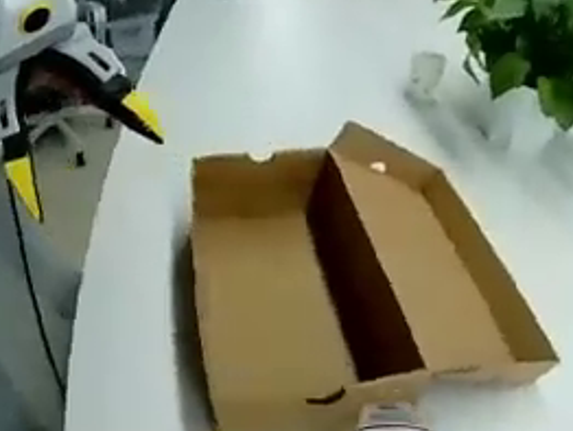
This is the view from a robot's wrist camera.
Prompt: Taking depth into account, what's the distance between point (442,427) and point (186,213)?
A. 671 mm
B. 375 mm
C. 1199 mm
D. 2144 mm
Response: B

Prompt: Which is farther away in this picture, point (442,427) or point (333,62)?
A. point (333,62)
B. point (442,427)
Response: A

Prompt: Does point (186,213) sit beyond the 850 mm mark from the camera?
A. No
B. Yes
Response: A

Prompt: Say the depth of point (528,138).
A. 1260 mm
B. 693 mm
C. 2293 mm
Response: B

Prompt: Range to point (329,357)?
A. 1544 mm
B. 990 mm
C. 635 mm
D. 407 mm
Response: D

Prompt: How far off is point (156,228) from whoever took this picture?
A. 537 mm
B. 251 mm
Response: A

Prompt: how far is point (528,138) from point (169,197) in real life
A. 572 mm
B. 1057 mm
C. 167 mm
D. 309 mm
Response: A

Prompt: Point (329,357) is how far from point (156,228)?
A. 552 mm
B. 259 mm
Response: B

